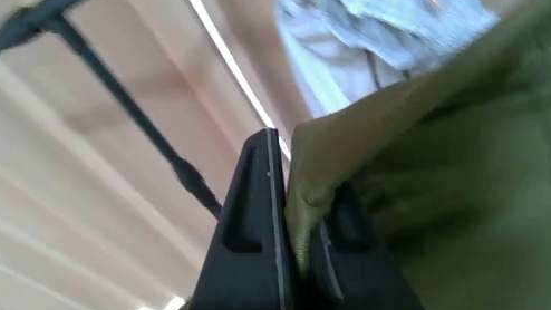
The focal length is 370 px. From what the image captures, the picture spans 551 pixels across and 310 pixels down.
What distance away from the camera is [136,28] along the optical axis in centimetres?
75.0

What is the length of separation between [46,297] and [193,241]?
23.05 inches

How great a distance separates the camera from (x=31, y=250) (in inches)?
42.50

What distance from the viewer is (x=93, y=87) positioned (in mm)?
803

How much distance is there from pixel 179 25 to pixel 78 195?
1.871 feet

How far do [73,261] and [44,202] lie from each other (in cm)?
27.9

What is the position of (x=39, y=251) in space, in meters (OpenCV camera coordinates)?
(-0.737, 0.302, 1.089)

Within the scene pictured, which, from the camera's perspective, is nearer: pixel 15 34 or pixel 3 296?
pixel 15 34

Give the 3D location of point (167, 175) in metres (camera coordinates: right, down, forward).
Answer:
(-0.301, 0.058, 1.000)

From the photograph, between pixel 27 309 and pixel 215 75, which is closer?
pixel 215 75

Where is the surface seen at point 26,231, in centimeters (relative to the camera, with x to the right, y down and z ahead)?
(-73.4, 22.5, 102.5)

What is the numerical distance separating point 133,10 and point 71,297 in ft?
3.515

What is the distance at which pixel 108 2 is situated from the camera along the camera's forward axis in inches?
27.84

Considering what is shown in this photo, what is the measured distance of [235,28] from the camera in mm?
758

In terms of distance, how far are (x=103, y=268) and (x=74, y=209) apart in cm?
29.4

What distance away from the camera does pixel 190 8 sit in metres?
0.729

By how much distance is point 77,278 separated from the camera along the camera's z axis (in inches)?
47.36

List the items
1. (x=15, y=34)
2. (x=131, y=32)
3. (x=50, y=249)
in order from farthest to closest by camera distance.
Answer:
(x=50, y=249) > (x=131, y=32) > (x=15, y=34)

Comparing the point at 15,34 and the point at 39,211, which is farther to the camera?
the point at 39,211

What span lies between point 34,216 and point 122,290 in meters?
0.458

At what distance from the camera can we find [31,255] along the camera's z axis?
1.094 metres

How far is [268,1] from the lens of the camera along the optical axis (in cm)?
72.4

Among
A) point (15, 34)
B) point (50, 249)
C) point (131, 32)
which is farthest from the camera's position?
point (50, 249)
